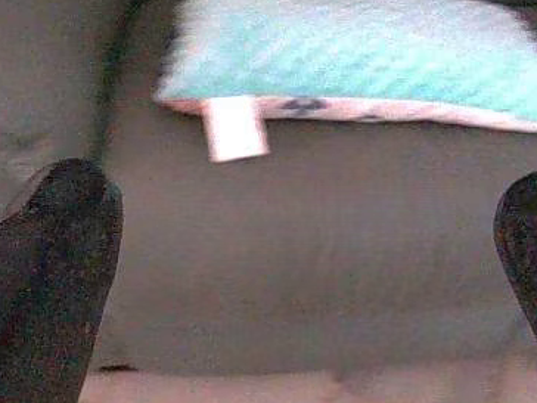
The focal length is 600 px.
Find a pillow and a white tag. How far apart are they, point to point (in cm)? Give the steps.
Pillow: pixel (320, 53), depth ≈ 58.6 cm
White tag: pixel (235, 133), depth ≈ 55.5 cm
Offset across the image ≈ 11.4 cm
Depth offset = 58.6 - 55.5 = 3.1 cm
Distance = √(offset across the image² + depth offset²) = √(11.4² + 3.1²) = 11.8 cm
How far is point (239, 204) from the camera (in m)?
0.547
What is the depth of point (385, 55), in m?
0.594
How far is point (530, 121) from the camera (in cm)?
60.7
